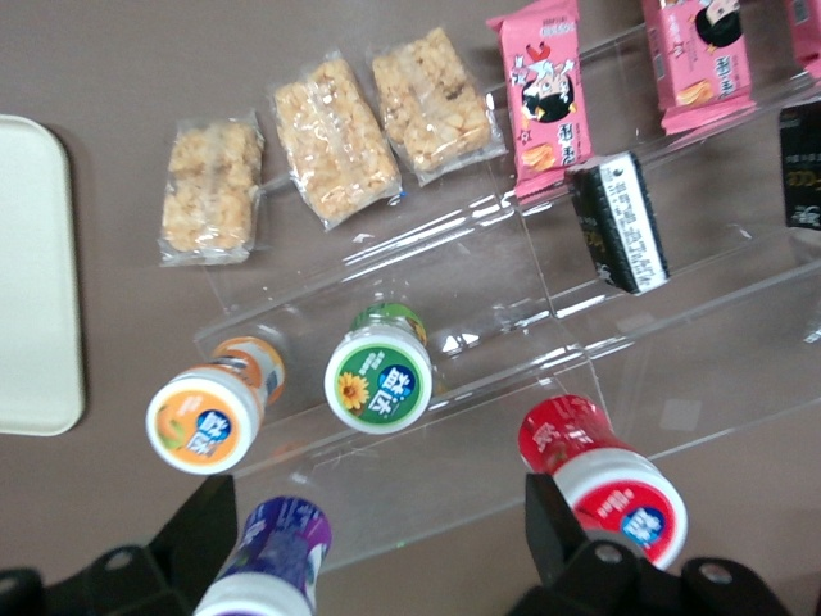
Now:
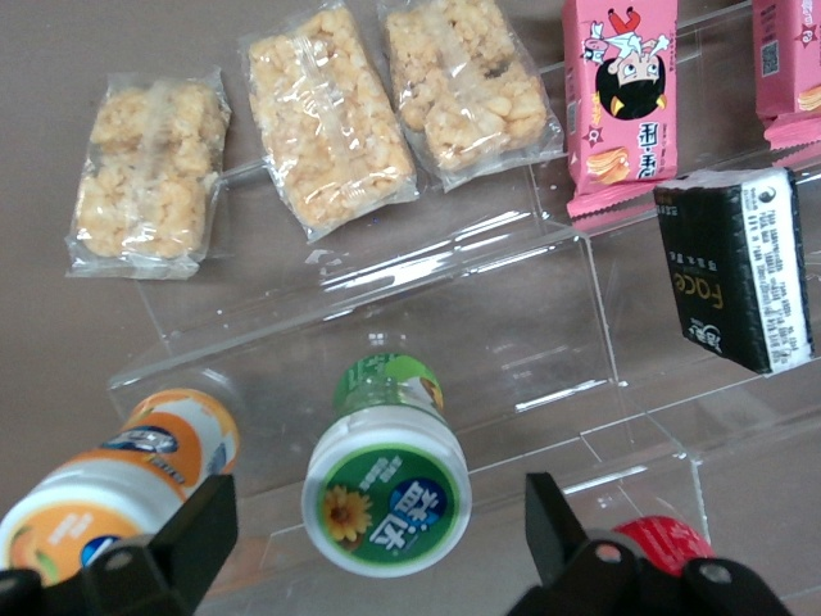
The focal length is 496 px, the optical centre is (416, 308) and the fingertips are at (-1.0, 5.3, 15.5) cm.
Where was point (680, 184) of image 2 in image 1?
[577, 167]
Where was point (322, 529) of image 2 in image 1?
[339, 401]
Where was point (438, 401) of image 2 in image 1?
[420, 333]
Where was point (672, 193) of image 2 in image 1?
[570, 174]
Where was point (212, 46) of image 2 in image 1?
[248, 94]
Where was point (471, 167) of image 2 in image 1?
[439, 167]
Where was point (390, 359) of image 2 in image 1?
[385, 306]
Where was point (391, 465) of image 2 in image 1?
[377, 357]
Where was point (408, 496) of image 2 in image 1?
[390, 377]
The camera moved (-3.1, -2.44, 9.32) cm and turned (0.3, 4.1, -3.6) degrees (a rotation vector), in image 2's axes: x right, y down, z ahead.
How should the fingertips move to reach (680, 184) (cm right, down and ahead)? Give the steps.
Match in image 1: (577, 167)
Lens distortion: small
Corrected for the turn = (577, 167) rotated by (-0.3, -4.1, 3.6) degrees = (547, 182)
Disparity in x = 547 - 680 = -133 px
Pixels from centre = 547 - 416 = 131 px
Depth = (focal length × move right - pixels from centre × move ahead) / disparity = (496 × (-3.1) - 131 × 9.32) / (-133) = (-1537.6 - 1220.92) / (-133) = -2758.52 / (-133) = 20.7 cm
Right of the camera ≈ 11.1 cm
Down from the camera ≈ -5.3 cm
From the fingertips = (right, down, depth) - fingertips = (11.1, -5.3, 20.7) - (-1.0, 5.3, 15.5) = (12.1, -10.6, 5.2) cm
Between the fingers? no
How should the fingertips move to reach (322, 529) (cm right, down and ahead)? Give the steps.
Match in image 1: (339, 401)
Lens distortion: small
Corrected for the turn = (339, 401) rotated by (-0.3, -4.1, 3.6) degrees = (296, 399)
Disparity in y = 399 - 529 = -130 px
Pixels from centre = 399 - 308 = 91 px
Depth = (focal length × move down - pixels from centre × move ahead) / disparity = (496 × (-2.44) - 91 × 9.32) / (-130) = (-1210.24 - 848.12) / (-130) = -2058.36 / (-130) = 15.8 cm
Right of the camera = (x - centre x) × depth / focal length = (322 - 416) × 15.8 / 496 = -3.0 cm
Down from the camera = (y - centre y) × depth / focal length = (529 - 308) × 15.8 / 496 = 7.0 cm
From the fingertips = (right, down, depth) - fingertips = (-3.0, 7.0, 15.8) - (-1.0, 5.3, 15.5) = (-2.0, 1.7, 0.3) cm
Between the fingers? maybe
